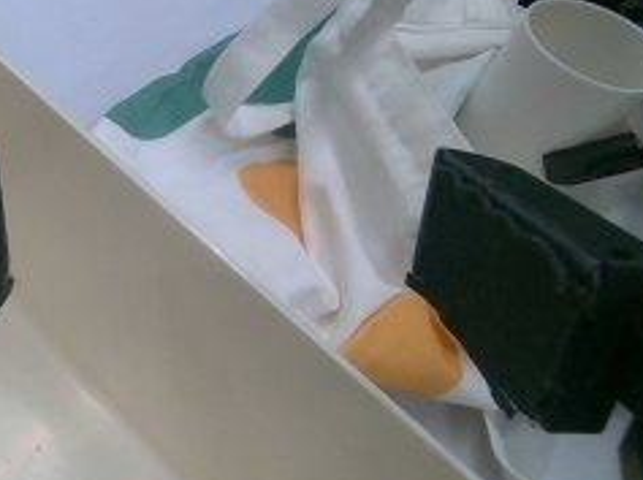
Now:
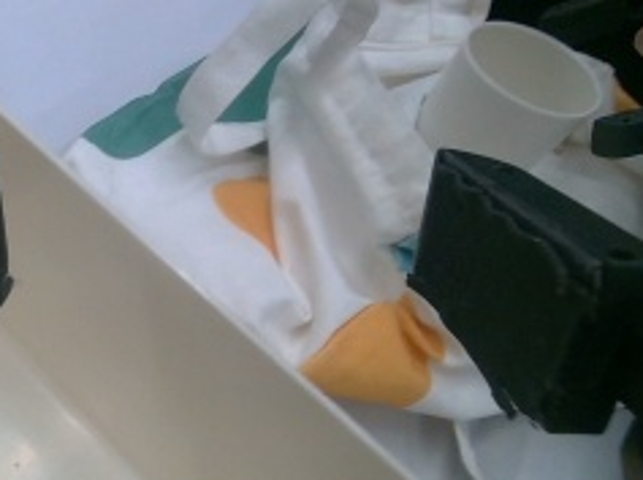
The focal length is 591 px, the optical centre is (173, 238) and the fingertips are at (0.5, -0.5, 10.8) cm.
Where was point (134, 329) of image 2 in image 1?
[163, 310]
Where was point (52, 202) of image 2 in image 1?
[79, 178]
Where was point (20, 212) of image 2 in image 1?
[39, 195]
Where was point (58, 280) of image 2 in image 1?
[81, 259]
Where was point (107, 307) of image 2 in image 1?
[134, 287]
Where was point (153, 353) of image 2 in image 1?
[182, 336]
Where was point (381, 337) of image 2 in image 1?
[411, 326]
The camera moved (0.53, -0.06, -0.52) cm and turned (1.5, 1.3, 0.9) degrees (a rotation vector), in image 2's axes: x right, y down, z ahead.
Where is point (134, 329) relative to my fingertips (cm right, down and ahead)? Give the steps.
Same point in image 1: (163, 310)
Lens distortion: small
Corrected for the turn = (163, 310) rotated by (-1.5, -1.3, -0.9) degrees = (151, 326)
Disparity in x = 151 - 134 = 17 px
Pixels from centre = 151 - 173 = -22 px
Depth = (focal length * move right - pixels from centre * move ahead) / disparity = (591 * 0.53 - (-22) * (-0.52)) / 17 = (313.23 - 11.44) / 17 = 301.79 / 17 = 17.8 cm
Right of the camera = (x - centre x) * depth / focal length = (134 - 173) * 17.8 / 591 = -1.2 cm
Down from the camera = (y - centre y) * depth / focal length = (329 - 238) * 17.8 / 591 = 2.7 cm
Offset = (right, down, depth) - fingertips = (-1.2, 2.7, 17.8) - (0.5, -0.5, 10.8) = (-1.7, 3.2, 7.0) cm
Between the fingers? no
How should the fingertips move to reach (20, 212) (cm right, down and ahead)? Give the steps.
Same point in image 1: (39, 195)
Lens distortion: small
Corrected for the turn = (39, 195) rotated by (-1.5, -1.3, -0.9) degrees = (24, 213)
Disparity in x = 24 - 20 = 4 px, too small to triangulate
Depth by eye: about 18.7 cm
Right of the camera = (x - centre x) * depth / focal length = (20 - 173) * 18.7 / 591 = -4.8 cm
Down from the camera = (y - centre y) * depth / focal length = (212 - 238) * 18.7 / 591 = -0.8 cm
Offset = (right, down, depth) - fingertips = (-4.8, -0.8, 18.7) - (0.5, -0.5, 10.8) = (-5.3, -0.3, 7.9) cm
Between the fingers? no
